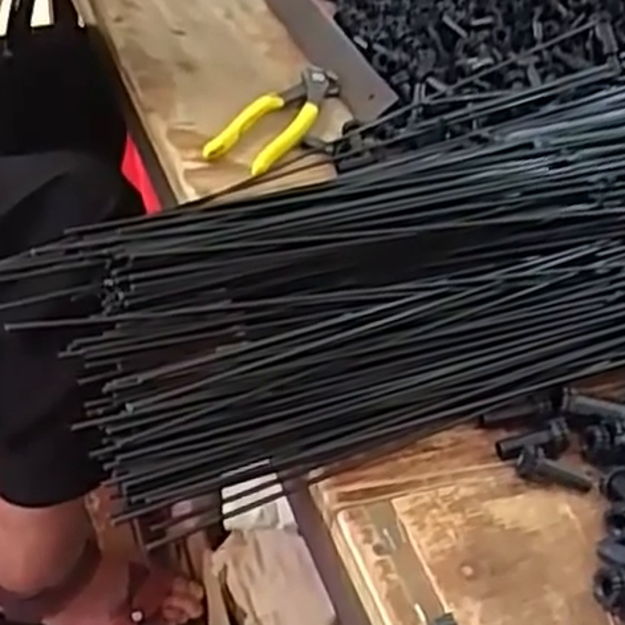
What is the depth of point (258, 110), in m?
0.693
